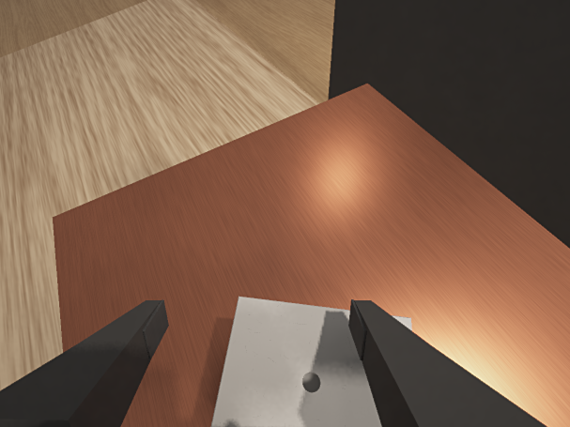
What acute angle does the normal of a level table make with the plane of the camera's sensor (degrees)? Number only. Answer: 56
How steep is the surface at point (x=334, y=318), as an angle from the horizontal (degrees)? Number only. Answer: 0
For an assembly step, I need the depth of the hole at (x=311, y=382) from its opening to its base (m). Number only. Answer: 0.006
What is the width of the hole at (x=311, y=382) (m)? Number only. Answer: 0.008
